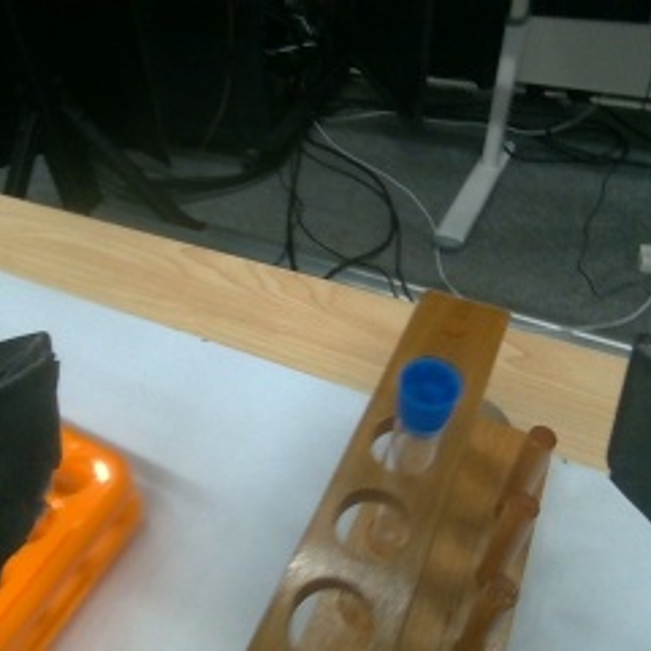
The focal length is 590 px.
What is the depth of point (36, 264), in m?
0.454
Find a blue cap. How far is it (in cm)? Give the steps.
Pixel: (432, 386)
Opposite edges: (431, 359), (431, 435)
Size in pixels = 435 - 359 = 76 px
Real size ≈ 2.1 cm
Distance from the camera = focal length * real size / size in pixels = 590 * 2.1 / 76 = 16.3 cm
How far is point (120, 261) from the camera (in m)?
0.448
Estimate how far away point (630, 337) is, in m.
1.166
